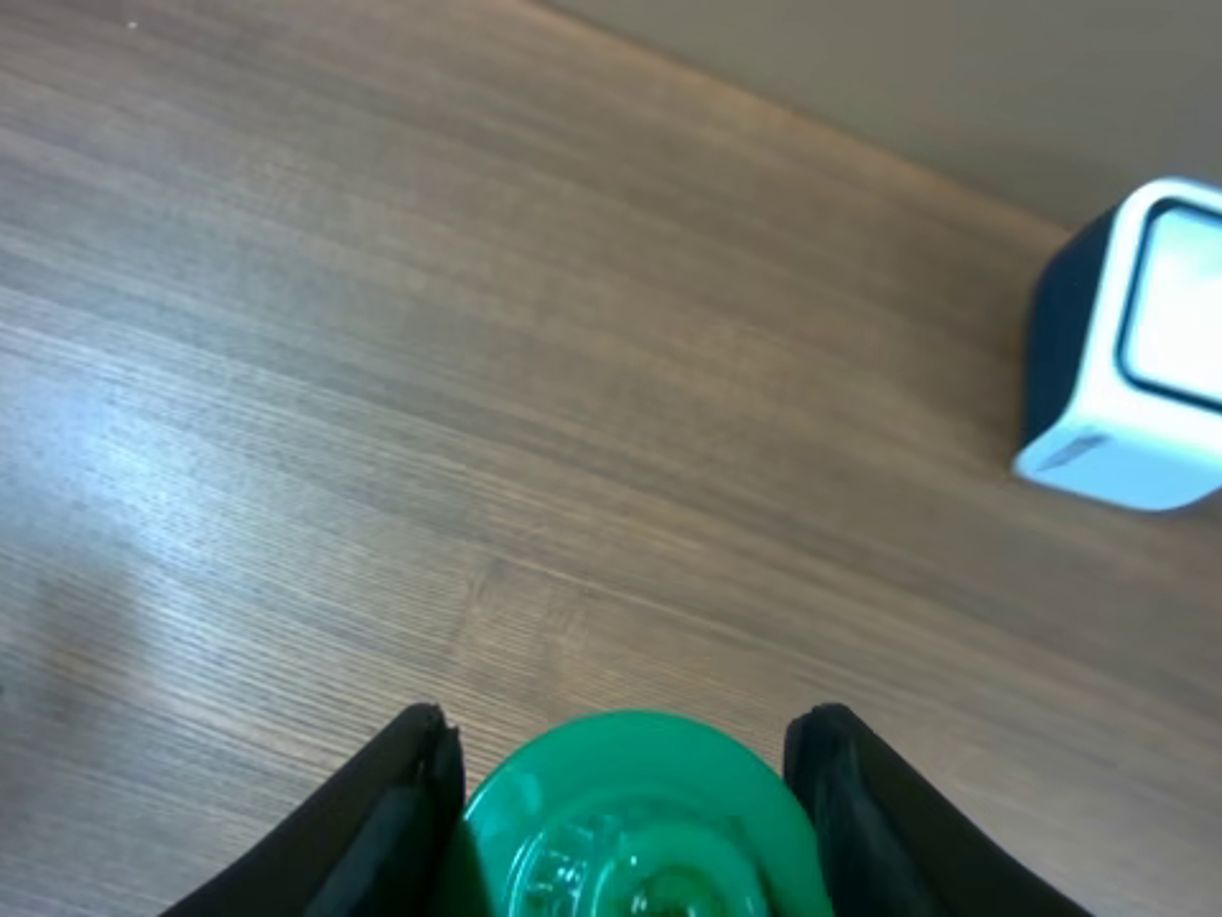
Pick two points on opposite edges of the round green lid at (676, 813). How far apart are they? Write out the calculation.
Real size ≈ 3.7 cm
Endpoints: (467, 813), (803, 813)
Apparent size = 803 - 467 = 336 px
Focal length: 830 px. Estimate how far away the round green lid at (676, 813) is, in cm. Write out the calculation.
Distance = focal length × real size / apparent size = 830 × 3.7 / 336 = 9.1 cm
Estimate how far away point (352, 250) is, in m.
0.375
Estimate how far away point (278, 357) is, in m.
0.351
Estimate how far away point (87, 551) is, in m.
0.312
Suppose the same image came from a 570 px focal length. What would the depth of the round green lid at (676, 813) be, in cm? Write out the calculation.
Distance = focal length × real size / apparent size = 570 × 3.7 / 336 = 6.3 cm
